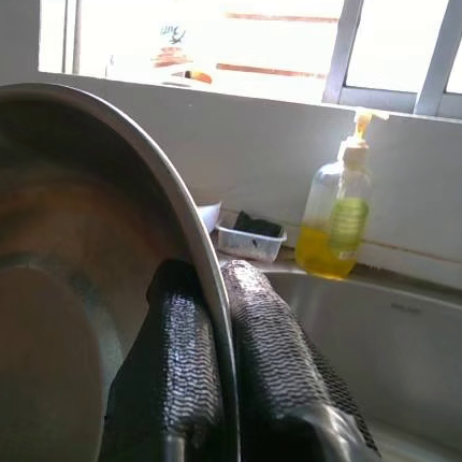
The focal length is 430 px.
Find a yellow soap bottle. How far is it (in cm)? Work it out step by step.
Position in the image: (335, 214)
Opposite edges: (320, 276), (362, 109)
Size in pixels = sqrt((362 - 320)**2 + (276 - 109)**2) = 172 px
Real size ~ 19.5 cm
Depth = focal length * real size / size in pixels = 430 * 19.5 / 172 = 48.8 cm
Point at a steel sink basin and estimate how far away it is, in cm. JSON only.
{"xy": [441, 458], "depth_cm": 49.2}
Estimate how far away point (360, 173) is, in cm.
48.6
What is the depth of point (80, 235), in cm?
15.2
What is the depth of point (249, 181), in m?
0.594
